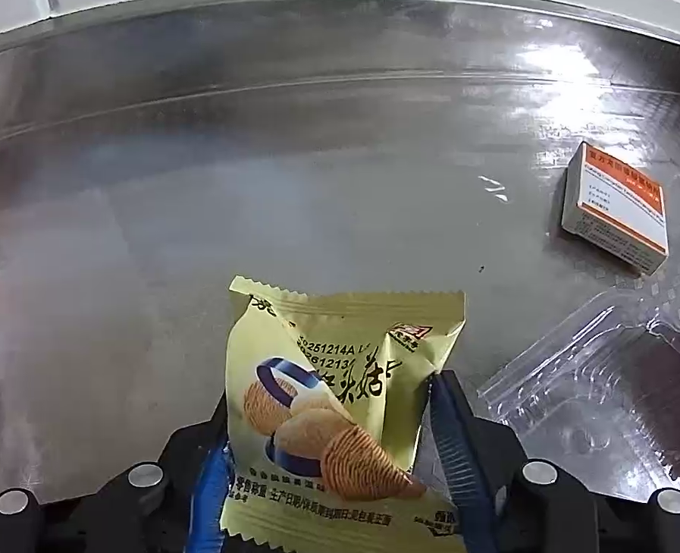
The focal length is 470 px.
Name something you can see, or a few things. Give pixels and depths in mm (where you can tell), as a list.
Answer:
- clear plastic clamshell (612,377)
- yellow snack packet (340,415): 90 mm

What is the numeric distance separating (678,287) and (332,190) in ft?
0.541

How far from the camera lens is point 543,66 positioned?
24.6 centimetres

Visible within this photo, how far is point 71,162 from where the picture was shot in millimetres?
171

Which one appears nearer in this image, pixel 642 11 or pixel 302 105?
pixel 302 105

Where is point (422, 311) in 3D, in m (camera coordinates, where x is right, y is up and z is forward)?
(0.021, -0.009, 0.120)

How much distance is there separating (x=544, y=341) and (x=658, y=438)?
6.1 centimetres

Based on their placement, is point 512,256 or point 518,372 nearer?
point 518,372

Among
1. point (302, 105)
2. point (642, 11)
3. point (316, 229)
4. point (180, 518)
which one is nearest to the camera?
point (180, 518)

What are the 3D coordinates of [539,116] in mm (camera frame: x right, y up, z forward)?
(109, 87, 227)

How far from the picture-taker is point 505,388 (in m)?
0.141

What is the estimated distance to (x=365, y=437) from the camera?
0.088m

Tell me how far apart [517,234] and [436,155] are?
0.165ft

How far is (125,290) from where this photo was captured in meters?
0.144

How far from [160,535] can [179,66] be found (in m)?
0.195

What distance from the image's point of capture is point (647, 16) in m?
0.235

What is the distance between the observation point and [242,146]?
0.608 feet

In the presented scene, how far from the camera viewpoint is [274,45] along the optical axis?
0.198 m
